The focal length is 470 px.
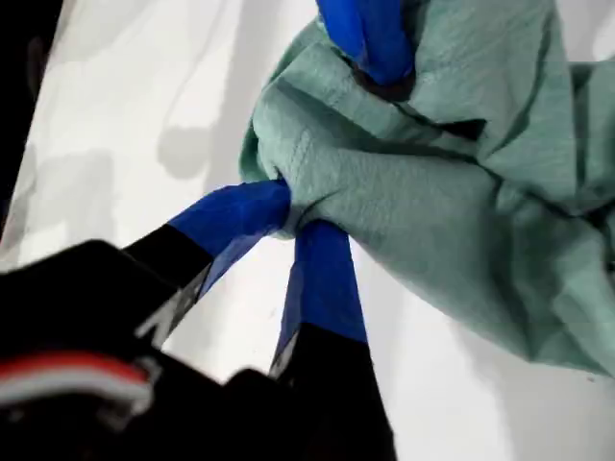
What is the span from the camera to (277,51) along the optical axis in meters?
0.35

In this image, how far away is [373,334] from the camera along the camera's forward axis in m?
0.30

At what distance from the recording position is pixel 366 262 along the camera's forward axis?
0.30 metres

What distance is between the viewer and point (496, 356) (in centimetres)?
25.5

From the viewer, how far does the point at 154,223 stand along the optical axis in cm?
43.3
